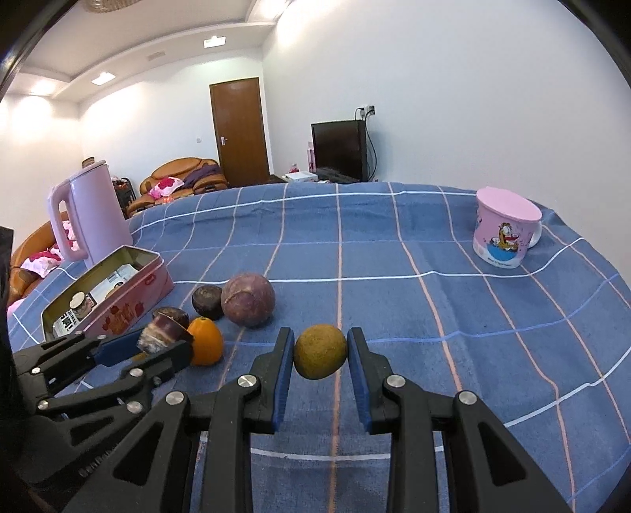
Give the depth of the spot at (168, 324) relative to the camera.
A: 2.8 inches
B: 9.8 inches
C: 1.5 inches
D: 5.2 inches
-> D: 5.2 inches
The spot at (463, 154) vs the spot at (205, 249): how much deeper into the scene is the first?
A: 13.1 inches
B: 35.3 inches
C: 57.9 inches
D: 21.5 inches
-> D: 21.5 inches
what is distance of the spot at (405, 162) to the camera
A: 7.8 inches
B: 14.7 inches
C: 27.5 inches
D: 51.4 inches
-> D: 51.4 inches
